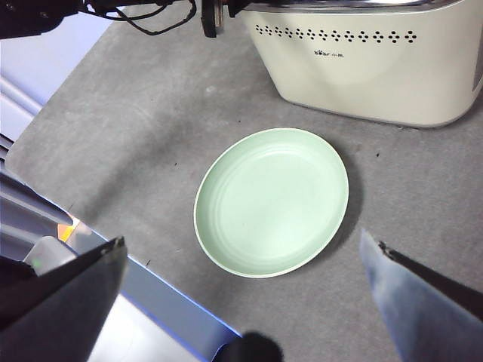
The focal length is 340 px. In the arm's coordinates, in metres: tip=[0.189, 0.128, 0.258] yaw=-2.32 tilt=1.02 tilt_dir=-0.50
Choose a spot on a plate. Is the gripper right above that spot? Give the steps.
Plate: pixel (272, 200)
Going straight down, the gripper lands at: (341, 345)
Error right in the image: about -0.059 m
Error up in the image: about 0.166 m
Image right, in the arm's axes = (cos(yaw), sin(yaw)) = (cos(-2.32), sin(-2.32)) = (-0.681, -0.732)
Image up, in the arm's axes = (-sin(yaw), cos(yaw)) = (0.732, -0.681)
Move = error right * image right + error up * image up = -0.059 * (-0.681, -0.732) + 0.166 * (0.732, -0.681) = (0.162, -0.070) m
New position = tip + move = (0.189, 0.128) + (0.162, -0.070) = (0.351, 0.058) m
Length of the move = sqrt(0.162^2 + (-0.070)^2) = 0.176 m
Lined up (within 0.02 m)? 0.176 >= 0.02, so no
